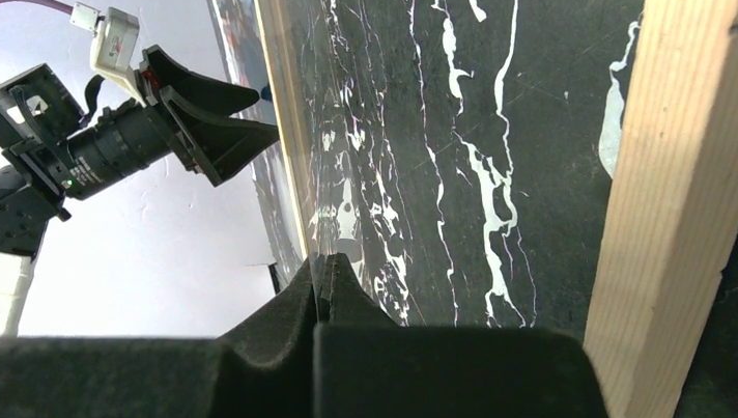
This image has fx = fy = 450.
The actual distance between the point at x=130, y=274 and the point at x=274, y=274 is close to 278 mm.
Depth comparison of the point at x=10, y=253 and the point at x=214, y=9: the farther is the point at x=214, y=9.
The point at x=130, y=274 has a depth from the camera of 833 mm.
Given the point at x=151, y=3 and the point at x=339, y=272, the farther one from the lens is the point at x=151, y=3.
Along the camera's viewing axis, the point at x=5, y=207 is 385 mm out.
